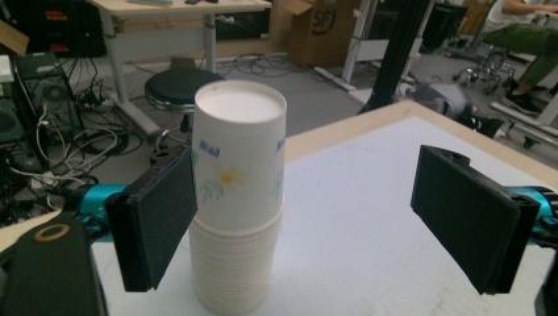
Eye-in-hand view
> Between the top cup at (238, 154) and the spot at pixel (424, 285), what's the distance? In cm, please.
It comes to 25.5 centimetres.
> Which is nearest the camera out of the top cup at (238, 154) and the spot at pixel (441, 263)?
The top cup at (238, 154) sits closer.
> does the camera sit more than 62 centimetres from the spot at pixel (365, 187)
No.
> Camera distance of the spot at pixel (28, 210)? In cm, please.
The spot at pixel (28, 210) sits about 104.7 centimetres away.
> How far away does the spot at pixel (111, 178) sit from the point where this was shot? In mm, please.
1243 millimetres or so.
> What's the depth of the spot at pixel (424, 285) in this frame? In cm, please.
Estimated at 29.0 centimetres.
